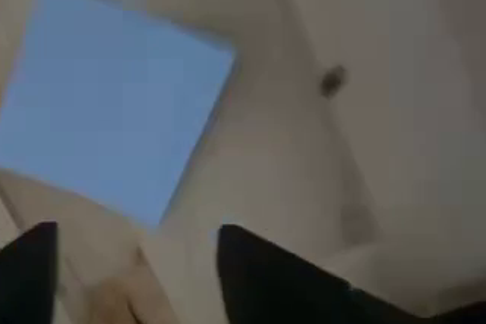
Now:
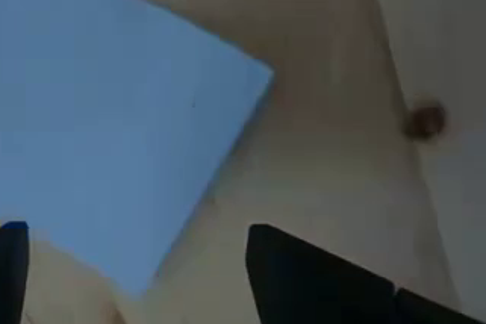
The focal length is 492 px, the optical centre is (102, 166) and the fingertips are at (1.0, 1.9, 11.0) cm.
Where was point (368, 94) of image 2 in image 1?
[296, 66]
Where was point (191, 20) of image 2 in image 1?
[182, 28]
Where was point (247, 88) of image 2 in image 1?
[218, 69]
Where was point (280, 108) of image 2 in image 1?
[242, 80]
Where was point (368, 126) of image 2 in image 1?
[298, 88]
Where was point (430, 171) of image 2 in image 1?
[341, 117]
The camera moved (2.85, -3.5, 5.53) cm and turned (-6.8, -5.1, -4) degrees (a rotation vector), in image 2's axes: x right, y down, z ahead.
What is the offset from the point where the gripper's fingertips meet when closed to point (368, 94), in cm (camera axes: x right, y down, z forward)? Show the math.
Same point in image 1: (296, 66)
Lens distortion: small
Corrected for the turn = (296, 66) rotated by (6.8, 5.1, 4) degrees = (365, 14)
Disparity in y = 14 - 94 = -80 px
Pixels from centre = 14 - 166 = -152 px
Depth = (focal length * move down - pixels from centre * move ahead) / disparity = (492 * (-3.5) - (-152) * 5.53) / (-80) = (-1722 - (-840.56)) / (-80) = -881.44 / (-80) = 11.0 cm
Right of the camera = (x - centre x) * depth / focal length = (368 - 102) * 11.0 / 492 = 5.9 cm
Down from the camera = (y - centre y) * depth / focal length = (94 - 166) * 11.0 / 492 = -1.6 cm
Offset = (right, down, depth) - fingertips = (5.9, -1.6, 11.0) - (1.0, 1.9, 11.0) = (4.9, -3.5, 0.0) cm
Would the fingertips close on that exact spot? no
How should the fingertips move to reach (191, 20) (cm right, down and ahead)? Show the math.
Same point in image 1: (182, 28)
Lens distortion: small
Corrected for the turn = (182, 28) rotated by (6.8, 5.1, 4) degrees = (244, -33)
Disparity in x = 244 - 191 = 53 px
Pixels from centre = 244 - 102 = 142 px
Depth = (focal length * move right - pixels from centre * move ahead) / disparity = (492 * 2.85 - 142 * 5.53) / 53 = (1402.2 - 785.26) / 53 = 616.94 / 53 = 11.6 cm
Right of the camera = (x - centre x) * depth / focal length = (191 - 102) * 11.6 / 492 = 2.1 cm
Down from the camera = (y - centre y) * depth / focal length = (20 - 166) * 11.6 / 492 = -3.4 cm
Offset = (right, down, depth) - fingertips = (2.1, -3.4, 11.6) - (1.0, 1.9, 11.0) = (1.1, -5.3, 0.6) cm
Would the fingertips close on that exact spot? no
